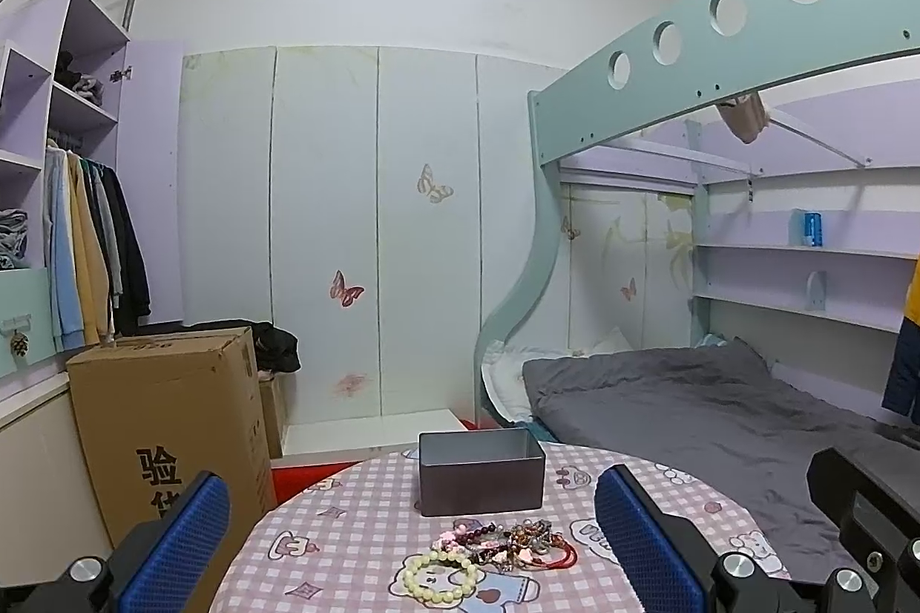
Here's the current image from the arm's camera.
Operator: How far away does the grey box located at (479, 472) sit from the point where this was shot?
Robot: Estimated at 48.4 cm.
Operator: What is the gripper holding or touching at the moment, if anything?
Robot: Nothing that can be seen
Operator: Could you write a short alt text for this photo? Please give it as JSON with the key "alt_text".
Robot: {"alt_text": "A bedroom with a round table holding an open grey box and a pile of beaded bracelets, beside a bed with dark grey bedding and a large cardboard box."}
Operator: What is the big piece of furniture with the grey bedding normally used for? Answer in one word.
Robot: Sleeping
